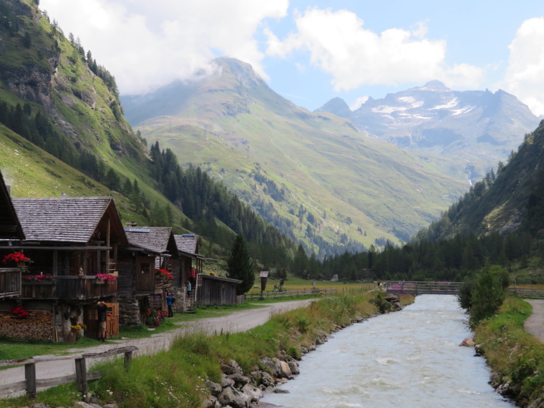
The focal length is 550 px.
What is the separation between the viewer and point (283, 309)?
56.6 meters

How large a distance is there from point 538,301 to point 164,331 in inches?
2270

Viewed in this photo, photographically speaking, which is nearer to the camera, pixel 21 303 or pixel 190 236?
pixel 21 303

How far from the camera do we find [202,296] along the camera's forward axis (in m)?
66.5

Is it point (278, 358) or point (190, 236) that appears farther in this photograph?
point (190, 236)

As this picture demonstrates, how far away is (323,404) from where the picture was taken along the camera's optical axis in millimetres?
25188

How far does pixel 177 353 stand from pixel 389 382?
11987 millimetres

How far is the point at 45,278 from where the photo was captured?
31.8 m

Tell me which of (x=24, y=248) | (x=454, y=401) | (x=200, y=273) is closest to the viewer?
(x=454, y=401)

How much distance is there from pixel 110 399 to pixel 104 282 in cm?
1782

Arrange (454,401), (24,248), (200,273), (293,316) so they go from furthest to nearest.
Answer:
(200,273) > (293,316) > (24,248) > (454,401)

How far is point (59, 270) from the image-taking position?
32.8 meters

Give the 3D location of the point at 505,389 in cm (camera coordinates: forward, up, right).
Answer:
(2661, -889, 1123)

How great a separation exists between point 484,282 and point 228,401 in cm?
3434

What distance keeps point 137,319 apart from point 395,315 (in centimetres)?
4181

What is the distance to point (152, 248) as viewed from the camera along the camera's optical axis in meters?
48.1

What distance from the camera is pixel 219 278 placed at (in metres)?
69.4

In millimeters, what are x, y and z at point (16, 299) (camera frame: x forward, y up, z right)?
(31766, -5483, -14684)

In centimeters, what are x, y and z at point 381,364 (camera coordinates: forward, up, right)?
(3494, -1014, 693)

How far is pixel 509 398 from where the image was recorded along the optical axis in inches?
1029

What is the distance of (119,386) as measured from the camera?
1894cm

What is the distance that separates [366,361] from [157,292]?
19619mm

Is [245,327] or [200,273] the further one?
[200,273]
